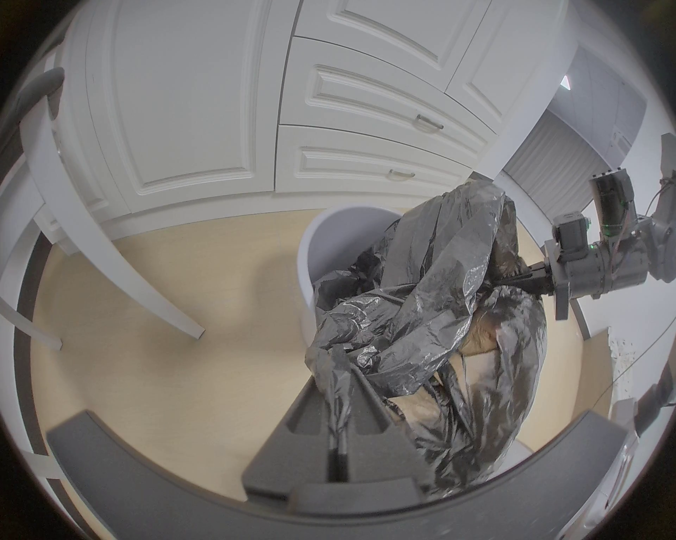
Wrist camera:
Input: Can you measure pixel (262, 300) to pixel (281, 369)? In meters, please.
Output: 0.153 m
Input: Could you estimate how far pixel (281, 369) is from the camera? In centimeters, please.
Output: 31.7 cm
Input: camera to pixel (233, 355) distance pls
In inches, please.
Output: 12.0 in
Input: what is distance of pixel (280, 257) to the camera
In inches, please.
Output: 17.8 in
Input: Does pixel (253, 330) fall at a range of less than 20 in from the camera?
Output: Yes
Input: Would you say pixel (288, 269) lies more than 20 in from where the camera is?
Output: No
